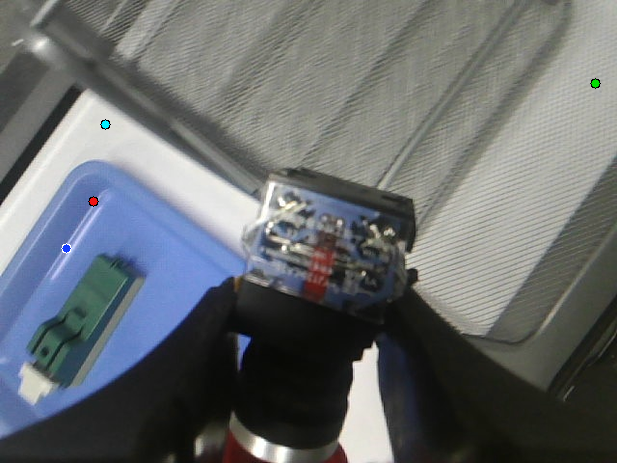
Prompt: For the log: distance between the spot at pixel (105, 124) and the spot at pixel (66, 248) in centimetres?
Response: Around 13.9 cm, point to point.

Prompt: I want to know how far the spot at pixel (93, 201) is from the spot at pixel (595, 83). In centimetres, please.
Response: It's about 47.9 cm.

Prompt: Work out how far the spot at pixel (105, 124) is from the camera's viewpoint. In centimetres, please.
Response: Its depth is about 52.2 cm.

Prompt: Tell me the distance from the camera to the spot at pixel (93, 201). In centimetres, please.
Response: I'd say 49.2 cm.

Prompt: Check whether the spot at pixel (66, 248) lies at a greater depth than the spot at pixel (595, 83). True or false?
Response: true

